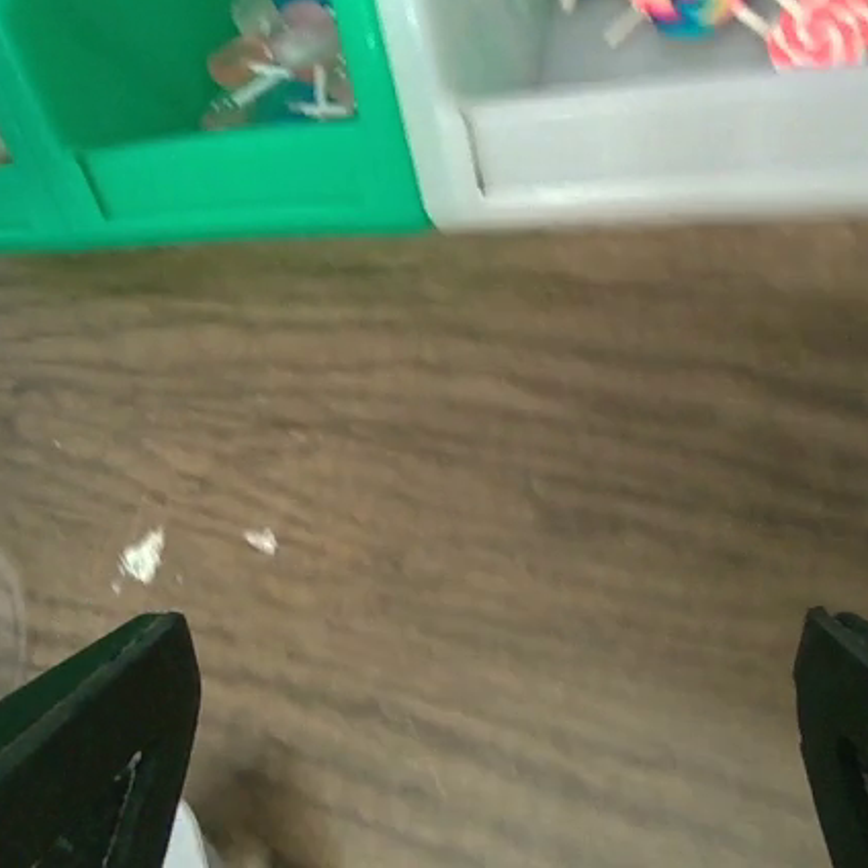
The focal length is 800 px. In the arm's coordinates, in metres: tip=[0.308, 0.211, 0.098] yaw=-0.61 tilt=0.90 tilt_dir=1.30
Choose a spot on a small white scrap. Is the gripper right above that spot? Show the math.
Small white scrap: pixel (142, 559)
Where the gripper would land: (649, 683)
Gap right in the picture ~ -0.147 m
Gap up in the picture ~ 0.034 m
Picture right, in the arm's axes = (cos(yaw), sin(yaw)) = (cos(-0.61), sin(-0.61)) = (0.820, -0.573)
Picture up, in the arm's axes = (-sin(yaw), cos(yaw)) = (0.573, 0.820)
Move = gap right * picture right + gap up * picture up = -0.147 * (0.820, -0.573) + 0.034 * (0.573, 0.820) = (-0.101, 0.112) m
Target = tip + move = (0.308, 0.211) + (-0.101, 0.112) = (0.207, 0.323) m
Length of the move = sqrt((-0.101)**2 + 0.112**2) = 0.151 m
Lined up (within 0.02 m)? 0.151 >= 0.02, so no
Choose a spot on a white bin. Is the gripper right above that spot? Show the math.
White bin: pixel (537, 125)
Where the gripper would land: (649, 683)
Gap right in the picture ~ -0.006 m
Gap up in the picture ~ 0.112 m
Picture right, in the arm's axes = (cos(yaw), sin(yaw)) = (cos(-0.61), sin(-0.61)) = (0.820, -0.573)
Picture up, in the arm's axes = (-sin(yaw), cos(yaw)) = (0.573, 0.820)
Move = gap right * picture right + gap up * picture up = -0.006 * (0.820, -0.573) + 0.112 * (0.573, 0.820) = (0.059, 0.095) m
Target = tip + move = (0.308, 0.211) + (0.059, 0.095) = (0.367, 0.306) m
Length of the move = sqrt(0.059**2 + 0.095**2) = 0.112 m
Lined up (within 0.02 m)? 0.112 >= 0.02, so no
